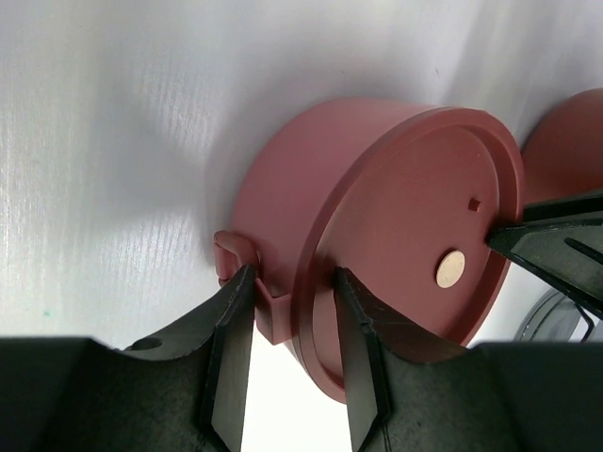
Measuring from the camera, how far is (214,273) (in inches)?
7.62

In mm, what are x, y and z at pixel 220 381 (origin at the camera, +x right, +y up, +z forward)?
(-18, -33, 80)

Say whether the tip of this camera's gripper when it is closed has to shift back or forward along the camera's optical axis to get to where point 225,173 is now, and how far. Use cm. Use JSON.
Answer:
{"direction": "forward", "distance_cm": 2.7}

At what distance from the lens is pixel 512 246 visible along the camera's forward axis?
19.6cm

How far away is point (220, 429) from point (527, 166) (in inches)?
11.95

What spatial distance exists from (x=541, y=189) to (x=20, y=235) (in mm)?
329

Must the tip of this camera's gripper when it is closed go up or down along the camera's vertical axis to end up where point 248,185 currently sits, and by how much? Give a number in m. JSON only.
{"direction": "up", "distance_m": 0.040}

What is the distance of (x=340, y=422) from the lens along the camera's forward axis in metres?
0.313

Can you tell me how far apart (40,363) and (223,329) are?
54 mm

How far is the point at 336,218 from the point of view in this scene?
12.8 cm

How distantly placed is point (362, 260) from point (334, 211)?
36 millimetres

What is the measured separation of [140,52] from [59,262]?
0.092 meters

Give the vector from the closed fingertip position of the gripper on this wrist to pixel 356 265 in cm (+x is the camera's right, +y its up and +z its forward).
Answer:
(2.4, 0.4, 0.4)

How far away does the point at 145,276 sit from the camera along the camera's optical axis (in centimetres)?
17.5

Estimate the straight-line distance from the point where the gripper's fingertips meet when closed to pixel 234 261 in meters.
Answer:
0.033

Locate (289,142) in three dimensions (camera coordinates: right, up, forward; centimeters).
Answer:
(-0.6, 3.9, 16.6)

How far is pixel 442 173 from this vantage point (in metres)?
0.160

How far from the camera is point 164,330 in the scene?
0.277ft

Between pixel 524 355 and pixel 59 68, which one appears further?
pixel 59 68

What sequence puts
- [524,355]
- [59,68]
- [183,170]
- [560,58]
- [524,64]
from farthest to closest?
[560,58] > [524,64] > [183,170] > [59,68] > [524,355]

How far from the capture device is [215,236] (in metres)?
0.174

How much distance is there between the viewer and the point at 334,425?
0.311m

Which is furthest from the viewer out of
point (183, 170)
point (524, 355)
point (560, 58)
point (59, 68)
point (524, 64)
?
point (560, 58)

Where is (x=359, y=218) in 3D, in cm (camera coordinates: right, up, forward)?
(2.2, 0.4, 14.4)

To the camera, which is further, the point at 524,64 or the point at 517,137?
the point at 517,137

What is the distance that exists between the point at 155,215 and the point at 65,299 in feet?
0.175
